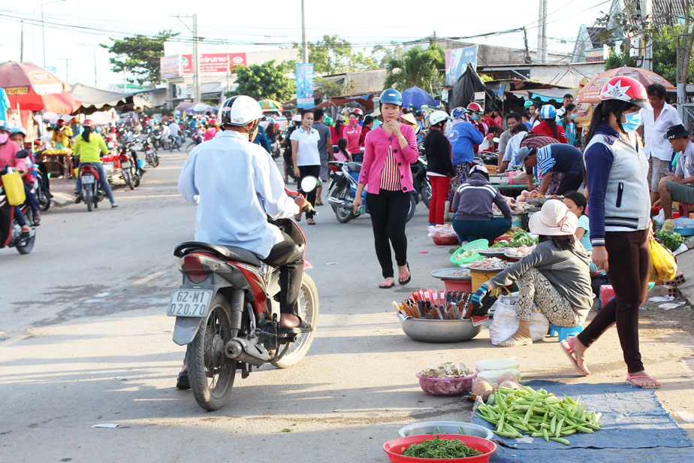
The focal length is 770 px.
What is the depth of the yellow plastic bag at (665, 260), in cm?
553.5
